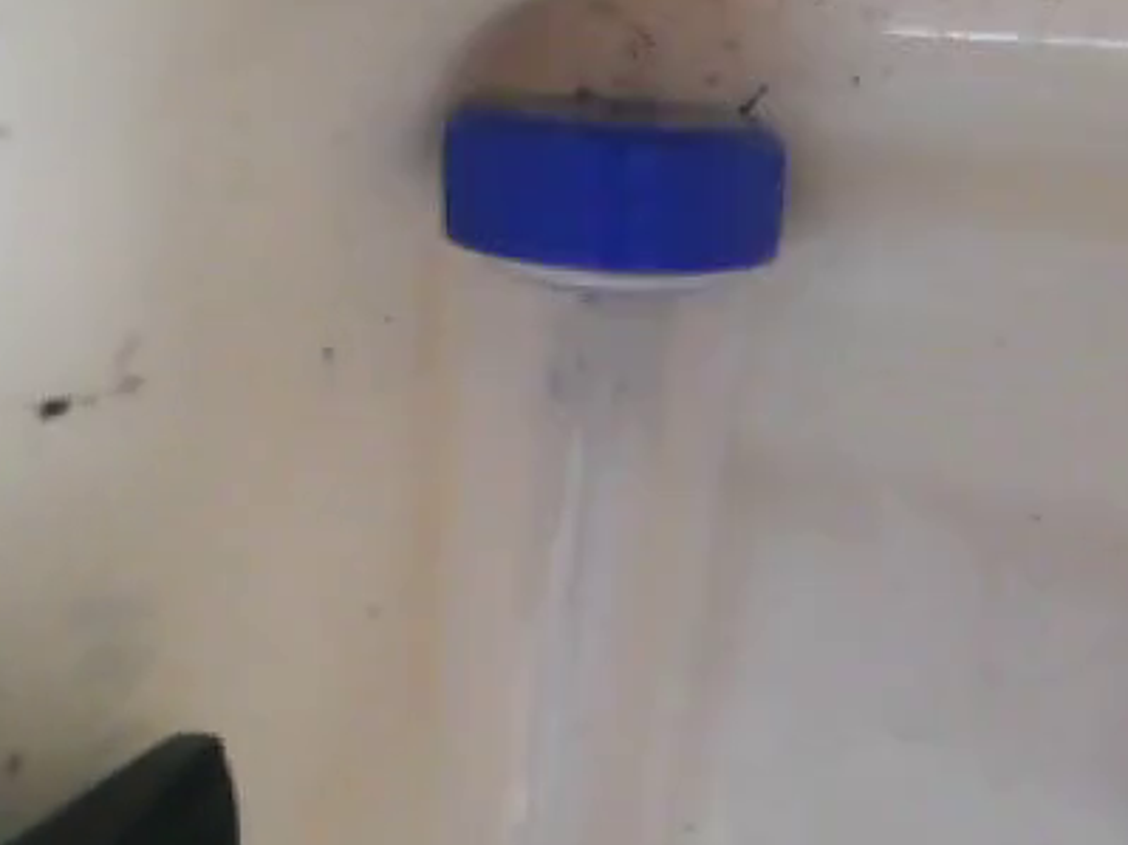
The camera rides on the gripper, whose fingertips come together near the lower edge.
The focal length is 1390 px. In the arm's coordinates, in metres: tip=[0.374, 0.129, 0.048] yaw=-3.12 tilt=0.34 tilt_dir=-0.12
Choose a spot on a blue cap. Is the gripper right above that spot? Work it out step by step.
Blue cap: at (612, 187)
Spot straight below the gripper: (850, 653)
Error right in the image ≈ -0.018 m
Error up in the image ≈ 0.053 m
Image right, in the arm's axes = (cos(yaw), sin(yaw)) = (cos(-3.12), sin(-3.12)) = (-1.000, -0.022)
Image up, in the arm's axes = (-sin(yaw), cos(yaw)) = (0.022, -1.000)
Move = error right × image right + error up × image up = -0.018 × (-1.000, -0.022) + 0.053 × (0.022, -1.000) = (0.019, -0.053) m
Goal = tip + move = (0.374, 0.129) + (0.019, -0.053) = (0.393, 0.076) m
Distance to move = √(0.019² + (-0.053)²) = 0.056 m
Lined up (within 0.02 m)? 0.056 ≥ 0.02, so no
